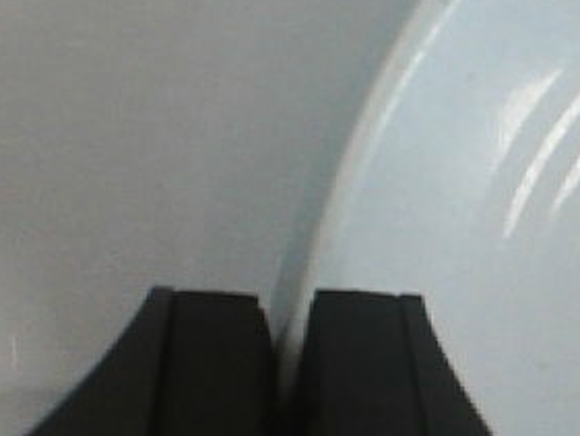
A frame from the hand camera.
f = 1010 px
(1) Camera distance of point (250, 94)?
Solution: 15.3 centimetres.
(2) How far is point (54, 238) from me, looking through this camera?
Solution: 15.1 centimetres.
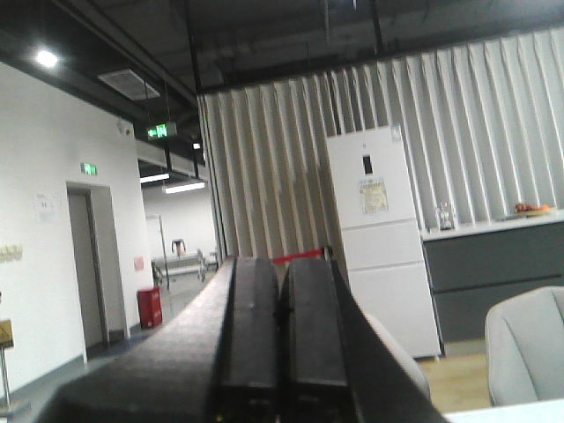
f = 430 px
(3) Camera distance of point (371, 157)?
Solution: 337.1 centimetres.
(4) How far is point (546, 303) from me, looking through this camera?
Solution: 111.1 centimetres.
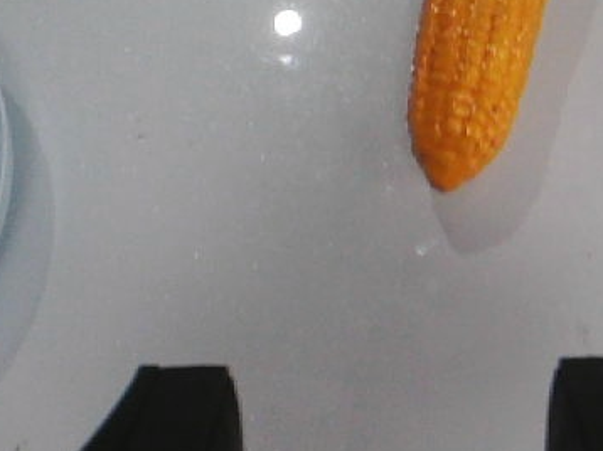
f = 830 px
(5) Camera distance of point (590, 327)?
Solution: 27.8 centimetres.
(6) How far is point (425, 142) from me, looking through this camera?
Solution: 28.0 centimetres.
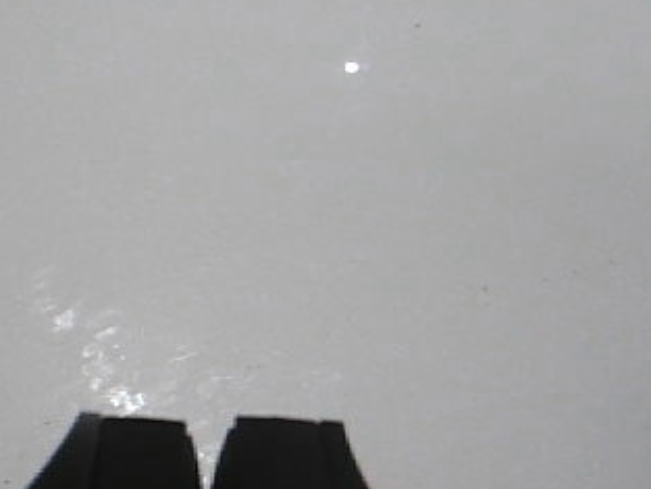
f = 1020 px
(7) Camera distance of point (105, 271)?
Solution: 46.1 centimetres.
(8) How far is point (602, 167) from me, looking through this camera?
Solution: 51.8 centimetres.
